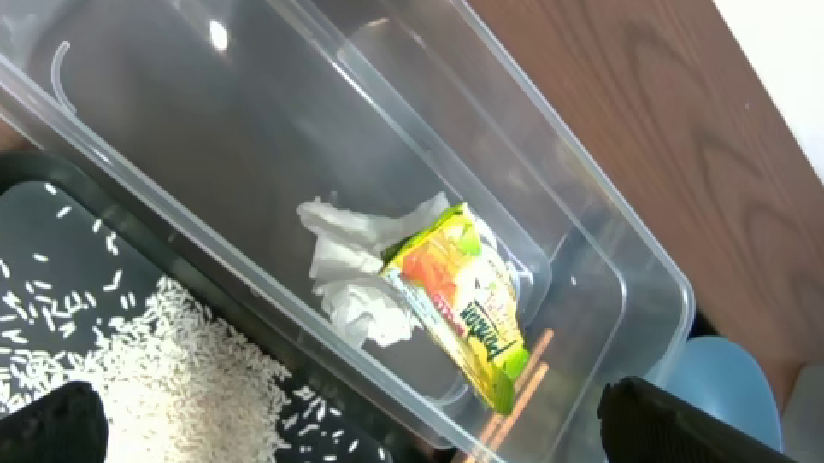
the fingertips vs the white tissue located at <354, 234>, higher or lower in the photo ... lower
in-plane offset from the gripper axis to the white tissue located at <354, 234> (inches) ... 0.1 to the right, 2.4 down
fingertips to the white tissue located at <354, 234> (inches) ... 7.2
